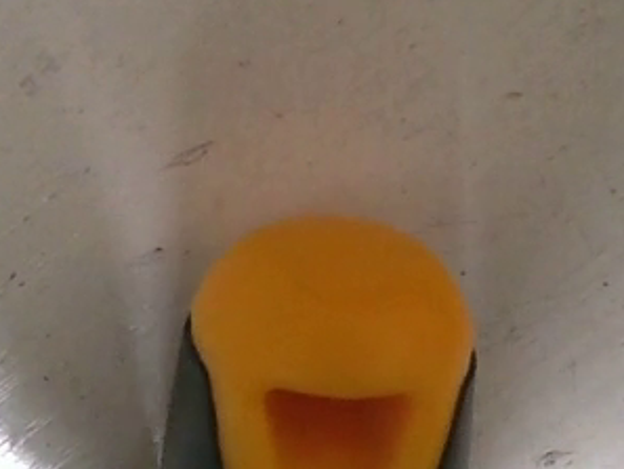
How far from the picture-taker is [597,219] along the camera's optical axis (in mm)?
85

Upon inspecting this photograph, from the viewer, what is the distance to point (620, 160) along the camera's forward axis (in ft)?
0.269

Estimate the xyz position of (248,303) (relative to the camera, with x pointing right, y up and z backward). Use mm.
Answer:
(-5, -6, -68)

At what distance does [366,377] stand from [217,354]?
0.042 ft

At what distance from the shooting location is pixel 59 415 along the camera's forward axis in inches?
3.21

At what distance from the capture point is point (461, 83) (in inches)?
2.93

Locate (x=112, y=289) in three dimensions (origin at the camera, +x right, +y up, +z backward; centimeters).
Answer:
(-1.9, -0.5, -7.6)

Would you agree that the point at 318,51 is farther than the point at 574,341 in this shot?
No

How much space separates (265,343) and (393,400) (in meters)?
0.011

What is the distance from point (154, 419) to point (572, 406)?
0.160 feet

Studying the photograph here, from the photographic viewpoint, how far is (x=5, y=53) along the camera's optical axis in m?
0.065

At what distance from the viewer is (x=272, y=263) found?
70mm

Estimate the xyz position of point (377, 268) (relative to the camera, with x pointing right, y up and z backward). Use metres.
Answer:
(0.006, -0.003, -0.070)

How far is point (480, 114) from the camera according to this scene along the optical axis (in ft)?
0.250

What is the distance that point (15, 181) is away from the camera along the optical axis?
7.0 cm

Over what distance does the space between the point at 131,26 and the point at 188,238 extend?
20 millimetres

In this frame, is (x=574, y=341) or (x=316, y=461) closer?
(x=316, y=461)

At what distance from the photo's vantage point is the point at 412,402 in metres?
0.067

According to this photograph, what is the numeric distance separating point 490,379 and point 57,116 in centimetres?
5.4
